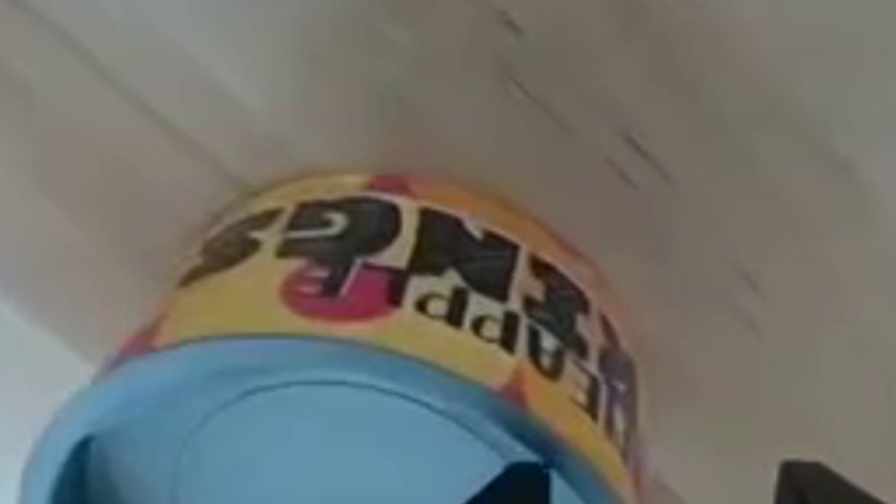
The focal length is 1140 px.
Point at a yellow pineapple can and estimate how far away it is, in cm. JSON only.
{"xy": [337, 474], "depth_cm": 12.0}
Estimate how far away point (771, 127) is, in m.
0.12
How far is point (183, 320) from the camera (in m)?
0.10
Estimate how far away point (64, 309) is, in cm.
14.2
